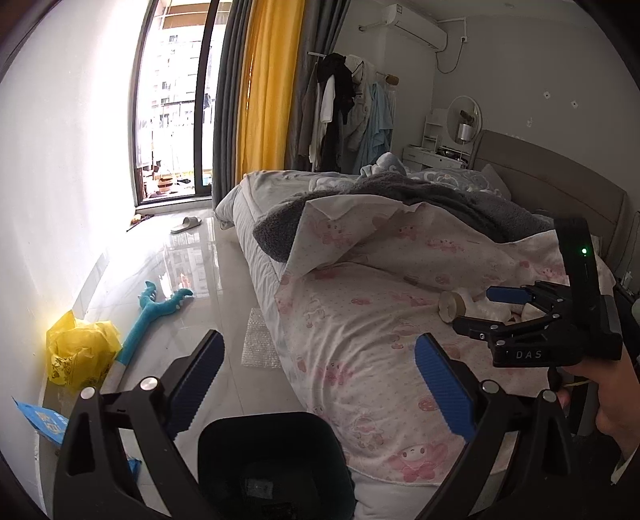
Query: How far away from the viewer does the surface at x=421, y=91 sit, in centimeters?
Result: The depth is 205.5 cm.
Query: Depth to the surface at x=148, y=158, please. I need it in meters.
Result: About 1.781 m.
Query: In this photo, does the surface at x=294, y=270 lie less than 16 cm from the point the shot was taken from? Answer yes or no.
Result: no
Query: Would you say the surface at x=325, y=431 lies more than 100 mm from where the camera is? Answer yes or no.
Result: yes
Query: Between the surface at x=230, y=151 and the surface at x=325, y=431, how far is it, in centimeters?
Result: About 183.1 cm, straight-line.
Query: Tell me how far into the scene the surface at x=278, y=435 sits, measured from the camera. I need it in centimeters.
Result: I'd estimate 35.9 cm.
